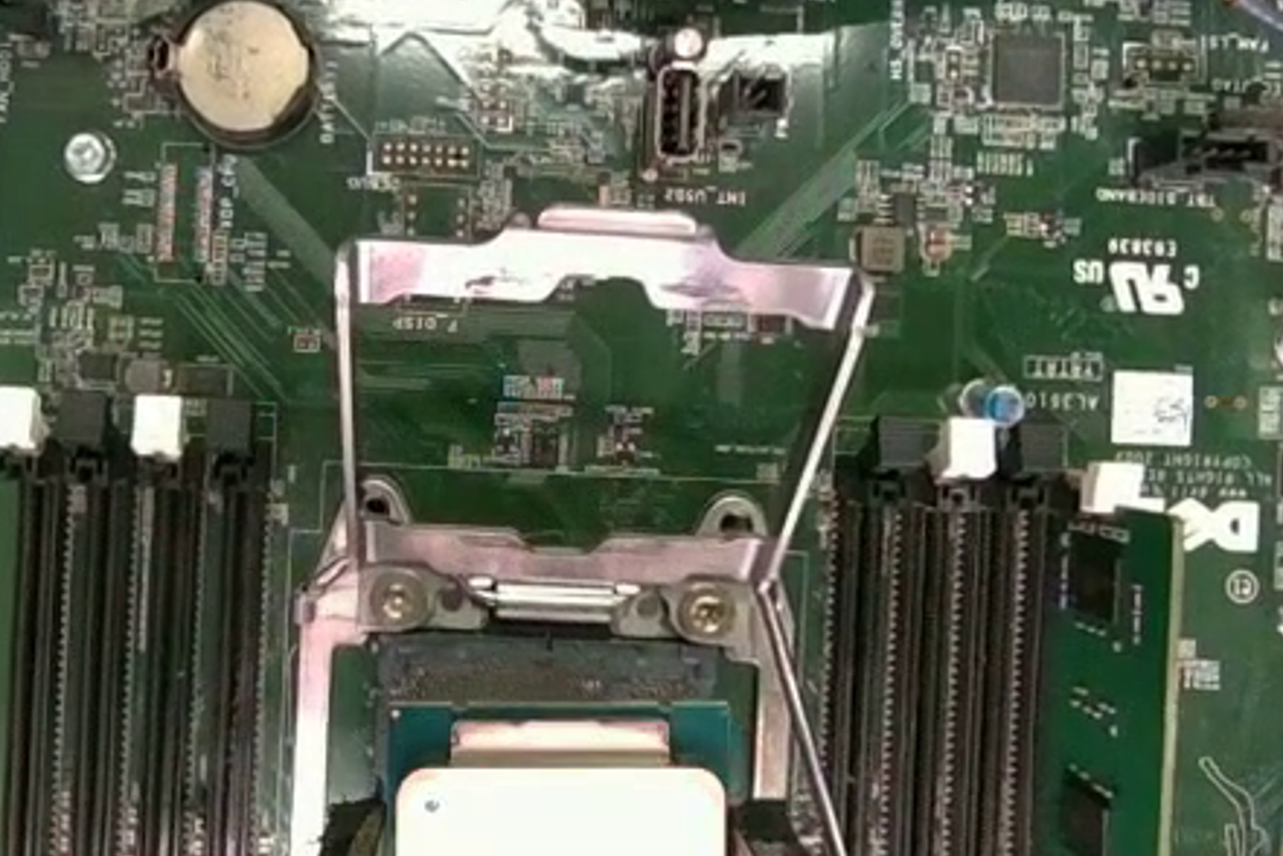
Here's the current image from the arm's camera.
[request] Looking from the camera, where would a wedge on the round coin battery near (240,71) stop it from drifting sideways into the socket, left or right?
[reply] right
[request] Taking max over x of the image's centre point and the round coin battery near (240,71), which would be picked, the centre or the object?
[reply] the centre
[request] With a gradient filter shading the lower part of the frame, which of the round coin battery near (240,71) or the green memory module receives heavier shading?
[reply] the green memory module
[request] To get the motherboard near (958,176) out of the picture by the shortest sideways route, do I slide it left or right?
[reply] right
[request] Rotate the picture so its left edge becomes the top. Is the socket now below or above the green memory module?
[reply] above
[request] Compared with the right side of the image, does the left side show more or less of the green memory module?
[reply] less
